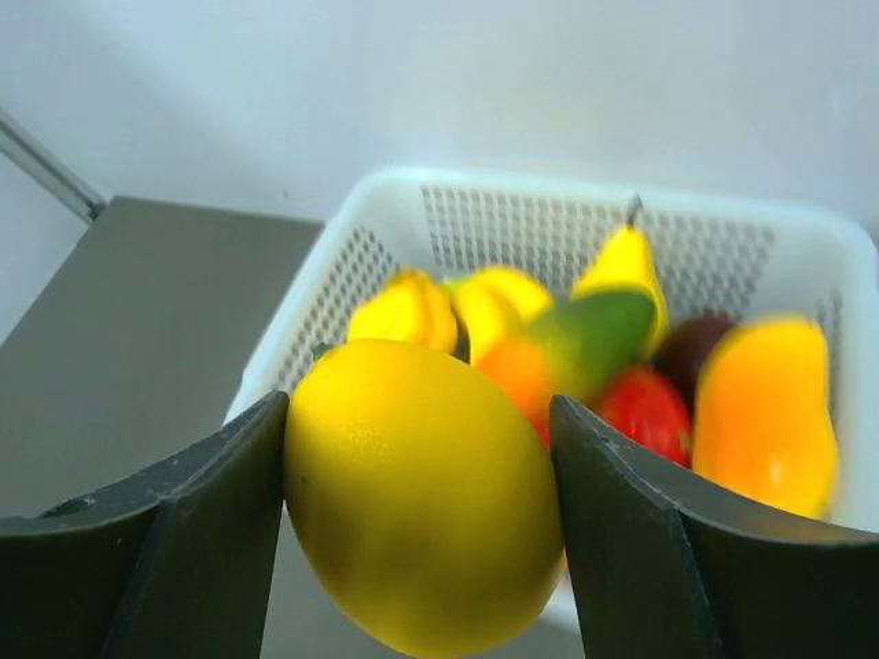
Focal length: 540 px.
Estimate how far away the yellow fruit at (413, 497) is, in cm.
13.1
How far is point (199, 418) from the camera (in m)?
0.47
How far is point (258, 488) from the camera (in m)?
0.11
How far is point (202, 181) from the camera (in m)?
0.58
